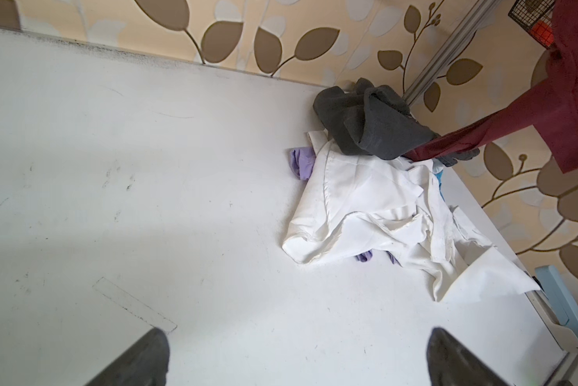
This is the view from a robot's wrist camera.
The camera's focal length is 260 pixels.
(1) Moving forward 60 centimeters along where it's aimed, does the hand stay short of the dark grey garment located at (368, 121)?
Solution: no
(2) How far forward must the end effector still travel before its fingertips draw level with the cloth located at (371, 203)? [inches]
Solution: 12.4 inches
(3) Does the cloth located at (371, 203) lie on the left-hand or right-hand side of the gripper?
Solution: right
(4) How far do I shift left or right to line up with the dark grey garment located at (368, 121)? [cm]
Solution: 10.9 centimeters to the right
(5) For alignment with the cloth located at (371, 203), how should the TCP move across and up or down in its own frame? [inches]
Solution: 4.9 inches to the right; 4.6 inches down
